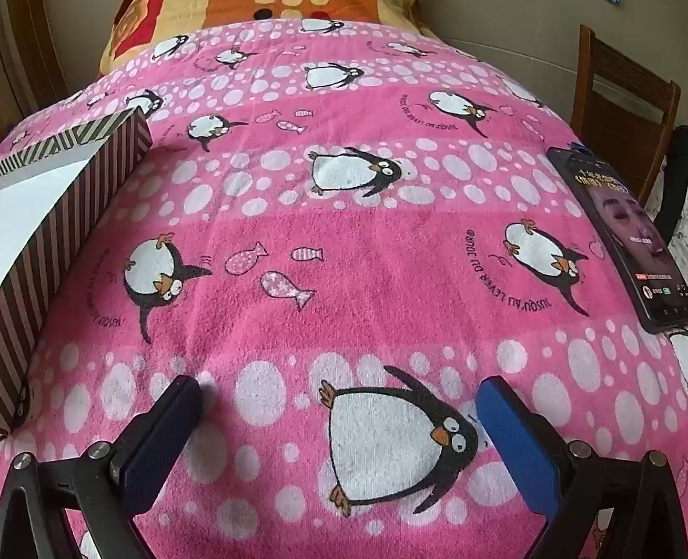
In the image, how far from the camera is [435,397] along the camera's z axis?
0.103 meters

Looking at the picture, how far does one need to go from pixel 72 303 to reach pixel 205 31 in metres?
0.370

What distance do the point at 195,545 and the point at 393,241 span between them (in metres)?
0.144

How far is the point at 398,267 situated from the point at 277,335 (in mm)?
57

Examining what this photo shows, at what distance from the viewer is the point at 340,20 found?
1.085 ft

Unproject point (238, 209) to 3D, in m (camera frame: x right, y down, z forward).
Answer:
(-0.054, -0.036, 0.158)

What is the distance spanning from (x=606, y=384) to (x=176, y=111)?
1.180 ft

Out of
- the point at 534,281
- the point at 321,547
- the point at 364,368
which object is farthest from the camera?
the point at 534,281

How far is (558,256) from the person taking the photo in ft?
0.469

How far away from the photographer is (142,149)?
0.632 ft

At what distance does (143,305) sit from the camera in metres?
0.123

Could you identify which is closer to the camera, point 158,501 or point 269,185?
point 158,501

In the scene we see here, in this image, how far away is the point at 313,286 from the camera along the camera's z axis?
130 mm

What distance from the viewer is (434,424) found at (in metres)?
0.097

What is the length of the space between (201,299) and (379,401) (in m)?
0.082

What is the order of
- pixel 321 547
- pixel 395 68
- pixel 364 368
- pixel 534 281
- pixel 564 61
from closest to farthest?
pixel 321 547
pixel 364 368
pixel 534 281
pixel 395 68
pixel 564 61

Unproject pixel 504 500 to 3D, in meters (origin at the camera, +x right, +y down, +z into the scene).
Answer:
(0.054, 0.072, 0.079)

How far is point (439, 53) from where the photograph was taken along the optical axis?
0.947 ft

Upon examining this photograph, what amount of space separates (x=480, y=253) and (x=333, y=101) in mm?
165

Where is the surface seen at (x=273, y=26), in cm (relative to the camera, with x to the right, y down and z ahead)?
(-8.2, -30.4, 29.5)

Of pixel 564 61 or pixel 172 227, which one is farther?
pixel 564 61

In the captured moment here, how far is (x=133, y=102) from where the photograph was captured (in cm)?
24.9

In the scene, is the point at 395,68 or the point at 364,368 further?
the point at 395,68
